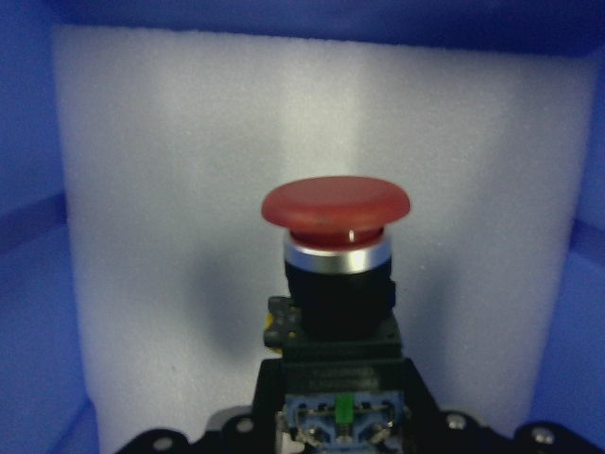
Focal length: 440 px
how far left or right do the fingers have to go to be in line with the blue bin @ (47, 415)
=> From here, 9.7 cm left.
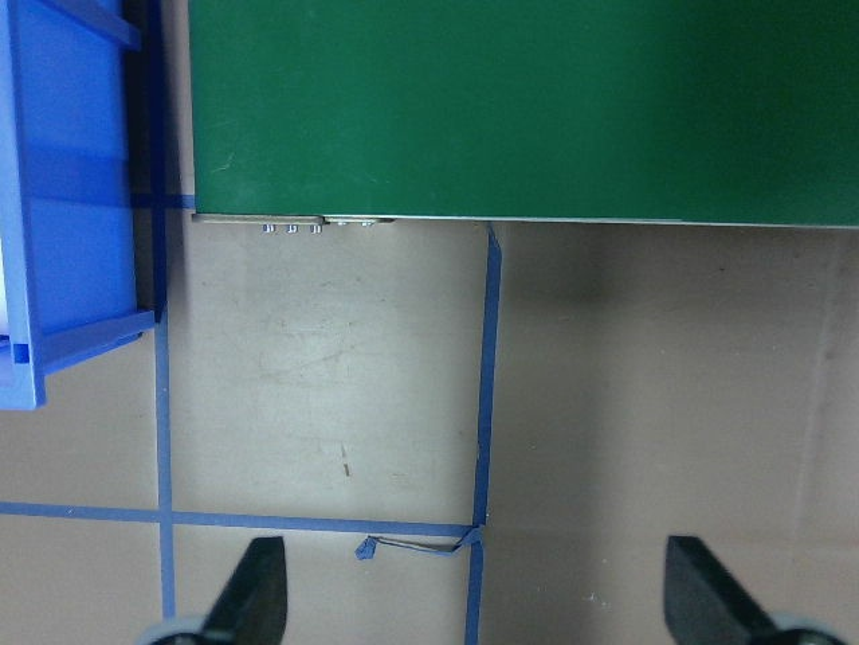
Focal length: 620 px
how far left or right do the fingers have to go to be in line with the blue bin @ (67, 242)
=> From here, 22.6 cm left.
